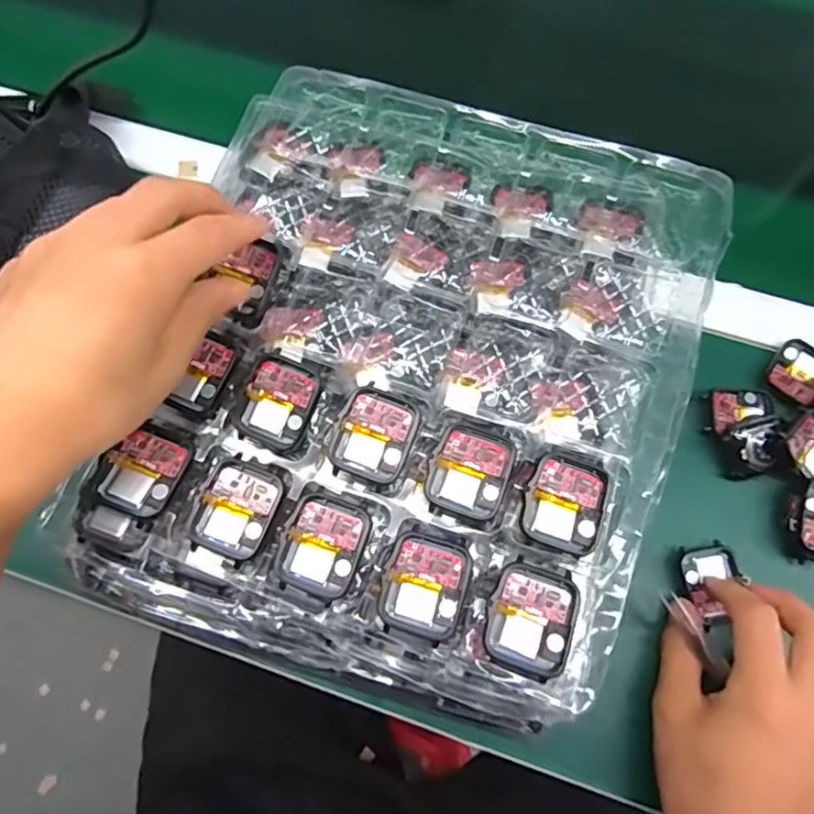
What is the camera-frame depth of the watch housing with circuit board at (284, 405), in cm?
28.8
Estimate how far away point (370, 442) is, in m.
0.277
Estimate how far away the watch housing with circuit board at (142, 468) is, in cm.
27.6
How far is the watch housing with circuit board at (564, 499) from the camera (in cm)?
26.9
